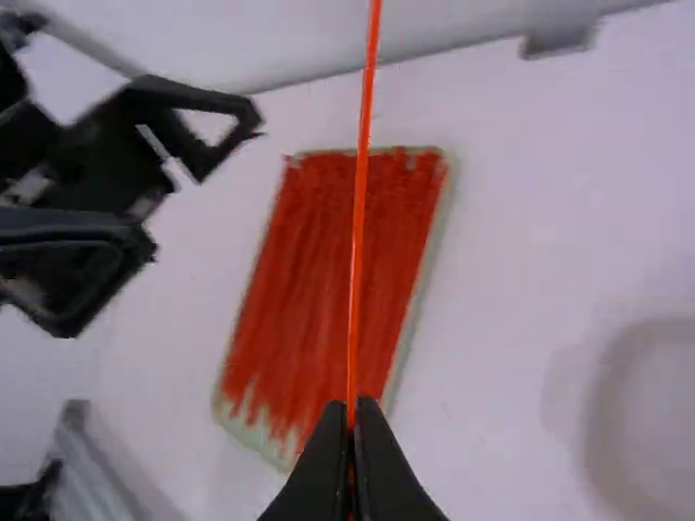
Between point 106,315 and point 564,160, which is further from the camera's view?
point 106,315

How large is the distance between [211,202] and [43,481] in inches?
21.95

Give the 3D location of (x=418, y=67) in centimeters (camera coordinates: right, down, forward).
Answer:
(8.2, -23.3, 50.0)

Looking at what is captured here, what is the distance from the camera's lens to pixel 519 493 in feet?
1.028

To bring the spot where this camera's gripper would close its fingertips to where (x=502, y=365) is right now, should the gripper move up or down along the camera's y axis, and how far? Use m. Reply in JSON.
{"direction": "down", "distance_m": 0.047}

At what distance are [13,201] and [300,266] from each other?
342 millimetres

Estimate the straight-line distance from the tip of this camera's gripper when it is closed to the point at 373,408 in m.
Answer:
0.012

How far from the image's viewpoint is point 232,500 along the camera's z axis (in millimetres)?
501

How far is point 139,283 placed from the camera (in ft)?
2.660

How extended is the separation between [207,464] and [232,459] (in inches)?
2.01

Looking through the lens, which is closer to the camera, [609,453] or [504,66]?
[609,453]

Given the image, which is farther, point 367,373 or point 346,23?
point 346,23

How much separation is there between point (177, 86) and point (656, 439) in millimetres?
356

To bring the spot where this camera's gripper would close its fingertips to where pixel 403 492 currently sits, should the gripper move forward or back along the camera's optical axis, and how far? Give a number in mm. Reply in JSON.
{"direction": "back", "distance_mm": 38}

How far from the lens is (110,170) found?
0.226 meters

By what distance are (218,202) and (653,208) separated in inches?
23.34

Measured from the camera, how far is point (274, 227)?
0.574m

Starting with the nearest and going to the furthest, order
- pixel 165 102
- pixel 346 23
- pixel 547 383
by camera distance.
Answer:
1. pixel 165 102
2. pixel 547 383
3. pixel 346 23

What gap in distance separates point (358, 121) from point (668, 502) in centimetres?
46.9

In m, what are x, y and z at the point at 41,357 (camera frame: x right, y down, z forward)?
(-0.552, 0.166, 0.757)

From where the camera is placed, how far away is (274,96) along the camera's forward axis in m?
0.686

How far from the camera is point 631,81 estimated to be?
341 millimetres

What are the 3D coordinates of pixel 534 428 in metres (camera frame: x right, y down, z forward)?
(0.140, 0.123, 0.319)

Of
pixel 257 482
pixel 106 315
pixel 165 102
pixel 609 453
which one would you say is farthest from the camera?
pixel 106 315

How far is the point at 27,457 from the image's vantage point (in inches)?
29.92

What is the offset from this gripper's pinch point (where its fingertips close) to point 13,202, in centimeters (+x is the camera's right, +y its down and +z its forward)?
(-15.3, -6.4, 9.7)

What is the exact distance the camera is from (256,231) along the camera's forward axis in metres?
0.613
